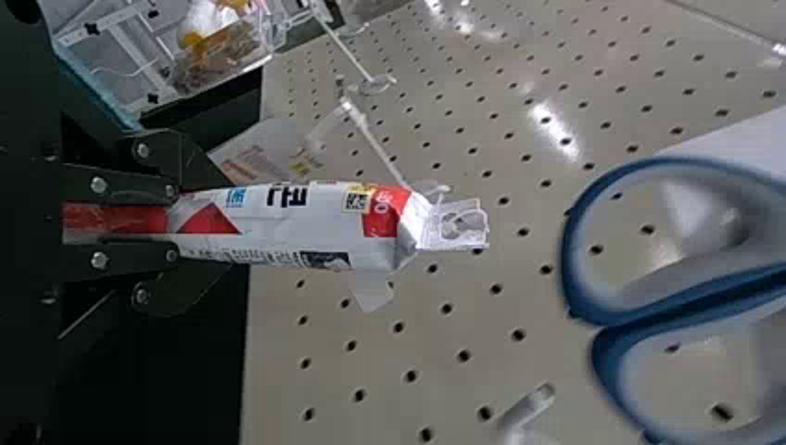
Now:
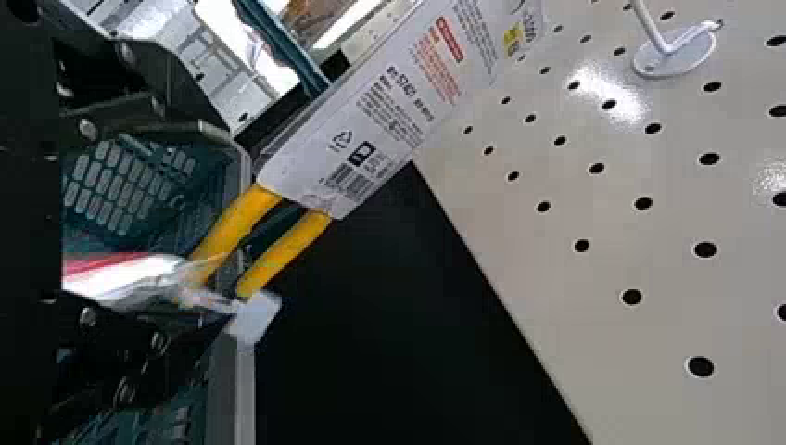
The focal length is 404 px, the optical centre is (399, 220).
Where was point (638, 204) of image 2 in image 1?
[345, 302]
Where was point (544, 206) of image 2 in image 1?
[302, 283]
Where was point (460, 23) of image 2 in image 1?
[247, 161]
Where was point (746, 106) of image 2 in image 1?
[423, 257]
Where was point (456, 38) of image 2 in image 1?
[245, 168]
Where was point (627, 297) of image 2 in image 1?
[306, 362]
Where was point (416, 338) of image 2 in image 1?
[191, 352]
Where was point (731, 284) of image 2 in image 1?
[348, 371]
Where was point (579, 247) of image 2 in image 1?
[304, 319]
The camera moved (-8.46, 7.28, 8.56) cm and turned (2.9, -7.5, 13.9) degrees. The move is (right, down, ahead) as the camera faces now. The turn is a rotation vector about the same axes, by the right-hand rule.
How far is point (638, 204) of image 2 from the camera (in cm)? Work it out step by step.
Match in image 1: (345, 302)
Lens distortion: small
With the camera's turn undone = (345, 302) rotated by (-2.9, 7.5, -13.9) degrees = (421, 327)
Shift in x = 421 − 638 = -217 px
Pixels from centre = 421 − 399 = 22 px
Depth = (focal length × move right − pixels from centre × move ahead) / shift = (404 × (-8.46) − 22 × 8.56) / (-217) = (-3417.84 − 188.32) / (-217) = -3606.16 / (-217) = 16.6 cm
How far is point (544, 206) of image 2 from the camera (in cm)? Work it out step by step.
Match in image 1: (302, 283)
Lens distortion: small
With the camera's turn undone = (302, 283) rotated by (-2.9, 7.5, -13.9) degrees = (375, 318)
Shift in x = 375 − 544 = -169 px
Pixels from centre = 375 − 399 = -24 px
Depth = (focal length × move right − pixels from centre × move ahead) / shift = (404 × (-8.46) − (-24) × 8.56) / (-169) = (-3417.84 − (-205.44)) / (-169) = -3212.4 / (-169) = 19.0 cm
